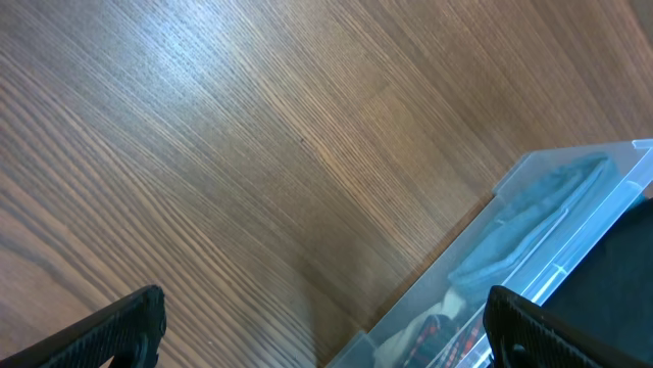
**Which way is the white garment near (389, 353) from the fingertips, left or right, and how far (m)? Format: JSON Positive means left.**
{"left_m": -0.058}

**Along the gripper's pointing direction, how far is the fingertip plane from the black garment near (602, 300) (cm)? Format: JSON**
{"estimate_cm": 12.3}

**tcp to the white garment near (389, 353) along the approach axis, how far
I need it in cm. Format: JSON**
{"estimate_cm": 13.7}

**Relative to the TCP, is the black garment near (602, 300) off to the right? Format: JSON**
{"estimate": true}

